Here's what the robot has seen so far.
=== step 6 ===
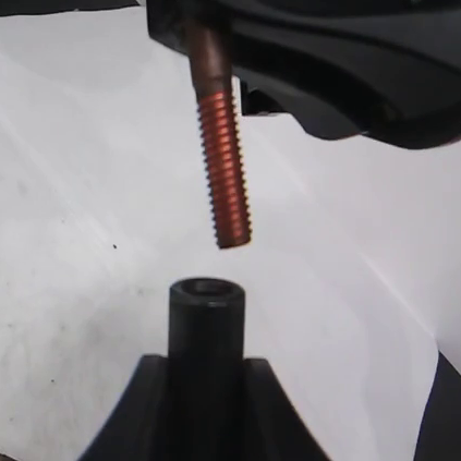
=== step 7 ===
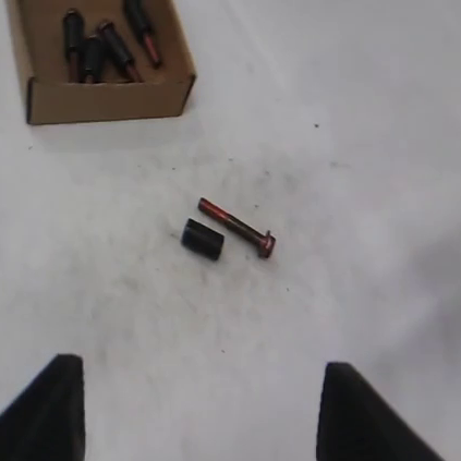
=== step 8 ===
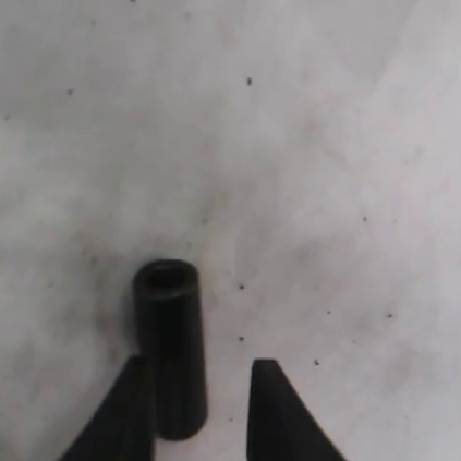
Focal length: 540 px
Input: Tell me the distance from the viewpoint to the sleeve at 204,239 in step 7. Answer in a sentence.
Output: Its depth is about 35.7 cm.
